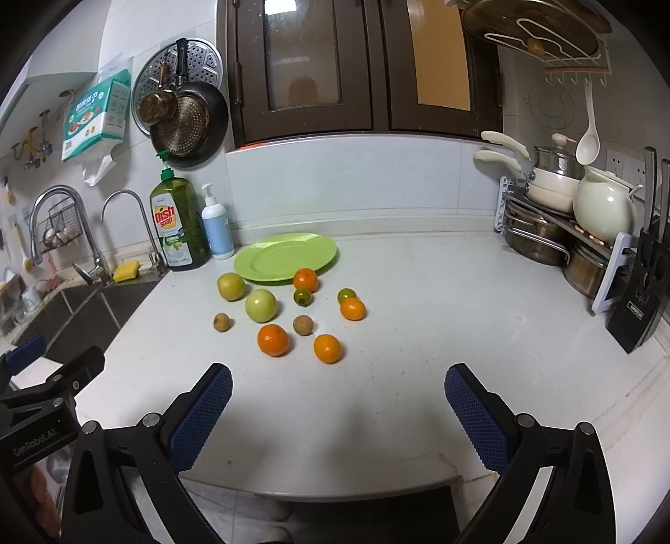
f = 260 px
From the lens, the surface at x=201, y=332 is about 14.3 inches away.
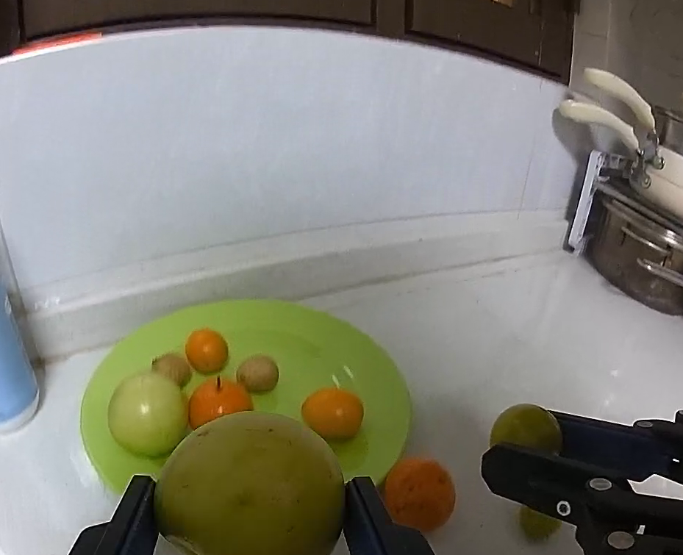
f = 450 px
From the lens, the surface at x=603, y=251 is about 23.4 inches away.
